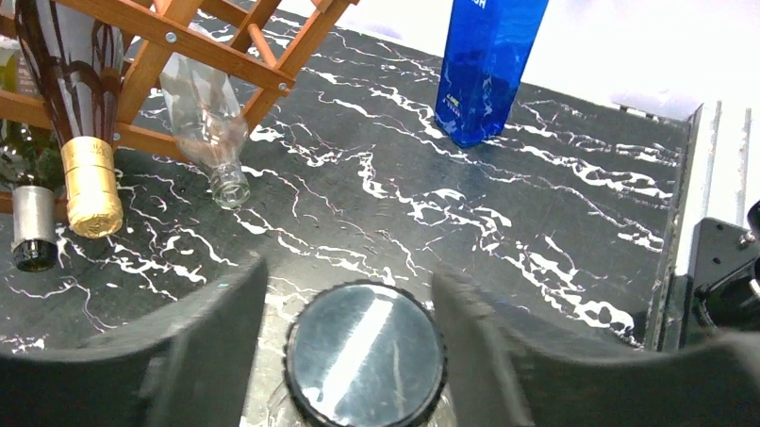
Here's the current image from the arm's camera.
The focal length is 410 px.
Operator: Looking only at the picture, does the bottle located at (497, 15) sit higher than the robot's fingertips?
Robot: Yes
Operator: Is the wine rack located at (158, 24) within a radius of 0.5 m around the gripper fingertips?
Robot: Yes
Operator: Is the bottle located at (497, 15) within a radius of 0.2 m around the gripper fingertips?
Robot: No
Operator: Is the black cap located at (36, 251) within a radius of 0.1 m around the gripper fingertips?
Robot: No
